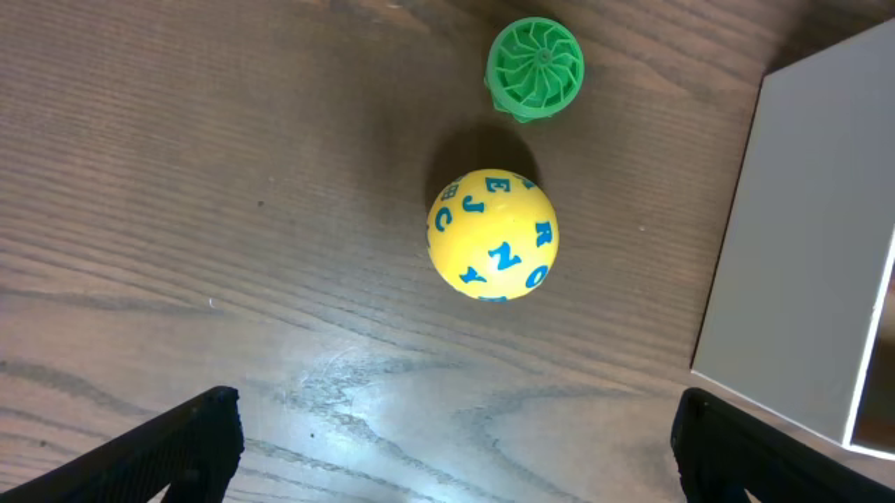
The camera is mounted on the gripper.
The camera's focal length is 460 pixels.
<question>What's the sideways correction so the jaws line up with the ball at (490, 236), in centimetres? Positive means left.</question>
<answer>-1.8</answer>
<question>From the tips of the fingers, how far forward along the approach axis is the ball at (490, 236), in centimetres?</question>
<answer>11.2</answer>
